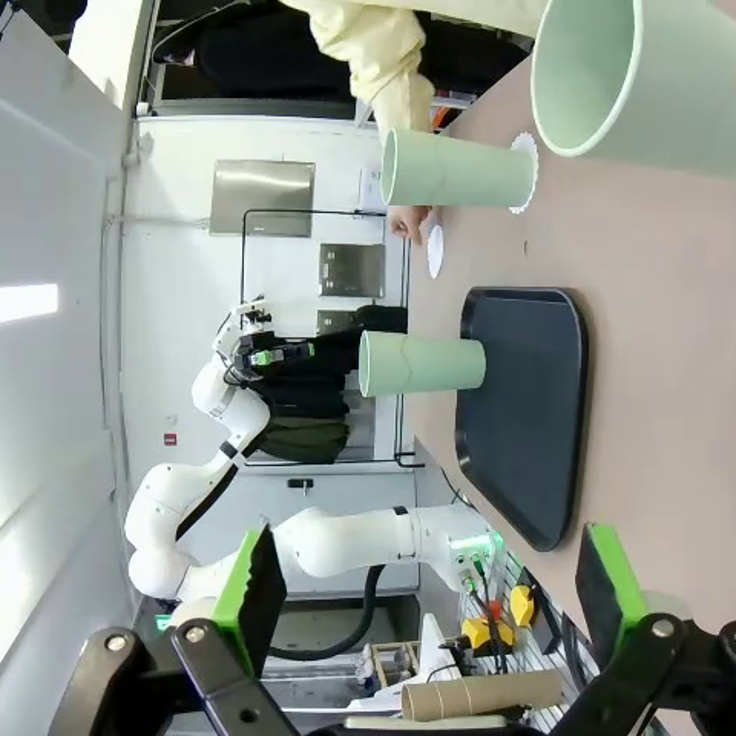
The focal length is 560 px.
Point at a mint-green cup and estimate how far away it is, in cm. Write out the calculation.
Position in the image: (397, 364)
Edge pixels: (422, 338), (422, 391)
Size in the image = 391 - 338 = 53 px
Physical size ≈ 6.9 cm
Distance from the camera = focal length * physical size / size in the image = 560 * 6.9 / 53 = 72.9 cm
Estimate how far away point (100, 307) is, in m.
3.528
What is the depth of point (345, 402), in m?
4.266
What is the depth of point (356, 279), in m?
4.352
